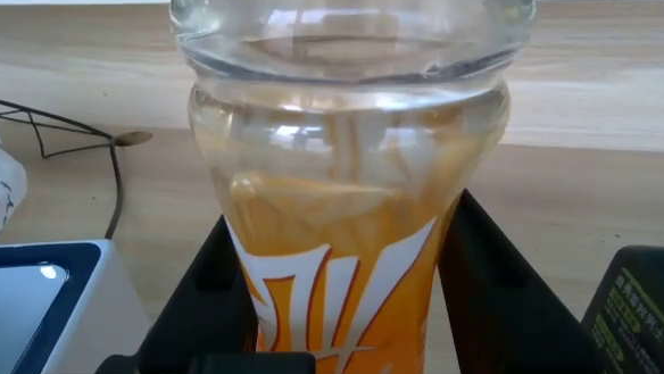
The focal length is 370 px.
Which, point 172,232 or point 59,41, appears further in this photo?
point 59,41

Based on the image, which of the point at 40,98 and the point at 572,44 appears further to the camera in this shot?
the point at 40,98

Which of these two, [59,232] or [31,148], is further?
[31,148]

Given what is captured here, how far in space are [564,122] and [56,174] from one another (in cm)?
55.7

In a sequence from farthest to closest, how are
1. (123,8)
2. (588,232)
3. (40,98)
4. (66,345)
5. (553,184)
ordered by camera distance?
1. (40,98)
2. (123,8)
3. (553,184)
4. (588,232)
5. (66,345)

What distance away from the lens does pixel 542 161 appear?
400 millimetres

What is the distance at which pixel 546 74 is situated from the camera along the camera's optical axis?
0.393 metres

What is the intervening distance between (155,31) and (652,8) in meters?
0.515

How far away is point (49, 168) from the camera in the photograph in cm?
40.7

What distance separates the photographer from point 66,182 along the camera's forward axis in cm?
38.4

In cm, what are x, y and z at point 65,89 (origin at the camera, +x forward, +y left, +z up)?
(51.1, 37.1, 13.6)

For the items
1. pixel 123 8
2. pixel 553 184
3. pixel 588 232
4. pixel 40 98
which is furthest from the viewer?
pixel 40 98

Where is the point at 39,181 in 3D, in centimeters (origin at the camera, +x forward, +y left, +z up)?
(38.4, 30.8, 0.6)

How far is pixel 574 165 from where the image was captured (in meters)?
0.393

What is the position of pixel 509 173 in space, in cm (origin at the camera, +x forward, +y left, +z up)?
(38.0, -17.9, 1.3)

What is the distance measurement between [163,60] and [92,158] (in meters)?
0.149

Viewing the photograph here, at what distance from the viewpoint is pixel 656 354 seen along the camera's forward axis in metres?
0.110

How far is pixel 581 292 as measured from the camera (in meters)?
0.247

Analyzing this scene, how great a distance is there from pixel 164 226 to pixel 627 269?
1.019 feet

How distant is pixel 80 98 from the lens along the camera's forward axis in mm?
514

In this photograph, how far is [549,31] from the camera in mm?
371

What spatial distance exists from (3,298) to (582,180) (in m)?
0.440
